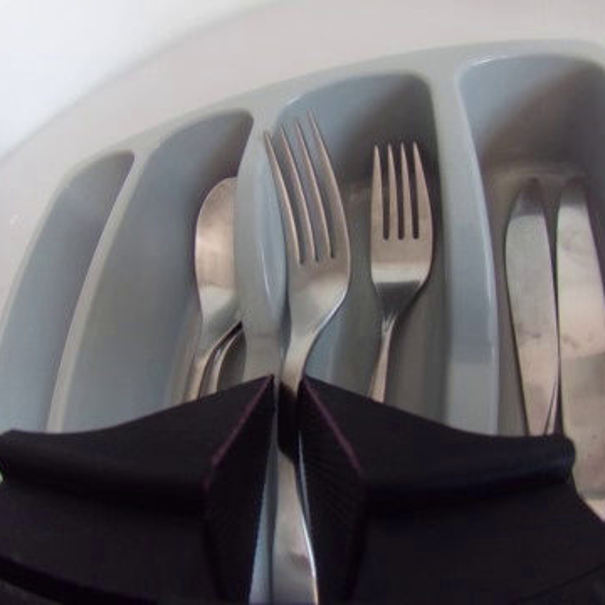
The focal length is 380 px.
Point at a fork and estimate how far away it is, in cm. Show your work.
Pixel: (400, 215)
Endpoints: (372, 271), (429, 272)
Apparent size = √((429 - 372)² + (272 - 271)²) = 57 px
Physical size ≈ 2.0 cm
Distance = focal length × physical size / apparent size = 380 × 2.0 / 57 = 13.3 cm
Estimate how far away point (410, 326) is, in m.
0.126
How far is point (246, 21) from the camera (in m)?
0.368
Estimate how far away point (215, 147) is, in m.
0.156
